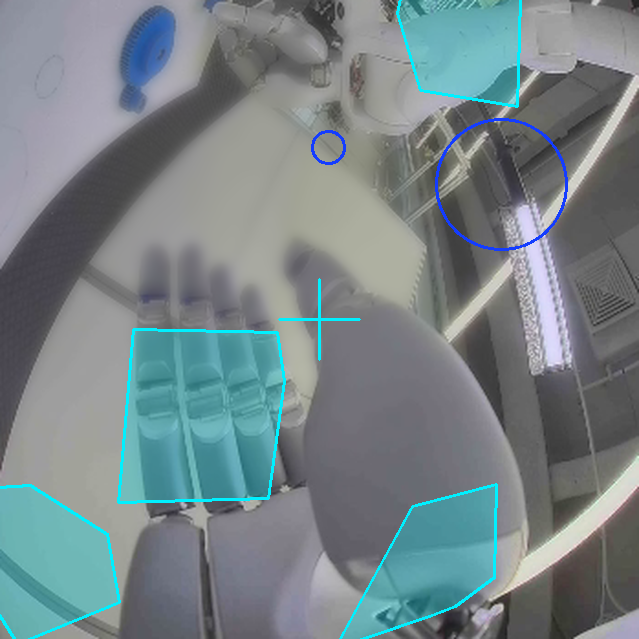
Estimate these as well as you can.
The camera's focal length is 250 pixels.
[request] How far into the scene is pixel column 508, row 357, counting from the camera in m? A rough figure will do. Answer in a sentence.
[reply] It's 2.2m away.
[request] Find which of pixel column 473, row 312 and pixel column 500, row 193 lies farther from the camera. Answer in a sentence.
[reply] Pixel column 500, row 193 is further away.
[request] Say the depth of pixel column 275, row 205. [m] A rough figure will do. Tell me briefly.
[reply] About 1.2m from the camera.
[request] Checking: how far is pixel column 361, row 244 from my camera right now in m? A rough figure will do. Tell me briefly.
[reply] Somewhere near 1.3m.
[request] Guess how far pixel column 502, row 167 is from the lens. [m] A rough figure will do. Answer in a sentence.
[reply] Its depth is about 0.5m.
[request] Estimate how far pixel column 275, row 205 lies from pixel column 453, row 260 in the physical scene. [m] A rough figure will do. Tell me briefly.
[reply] Straight line: 2.5m.
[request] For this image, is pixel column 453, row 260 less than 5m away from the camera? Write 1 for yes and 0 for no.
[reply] 1
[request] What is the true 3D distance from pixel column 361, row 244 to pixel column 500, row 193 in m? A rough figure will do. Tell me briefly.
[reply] 2.3m or so.
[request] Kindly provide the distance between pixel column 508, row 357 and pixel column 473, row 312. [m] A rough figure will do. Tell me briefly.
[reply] Approximately 1.1m.
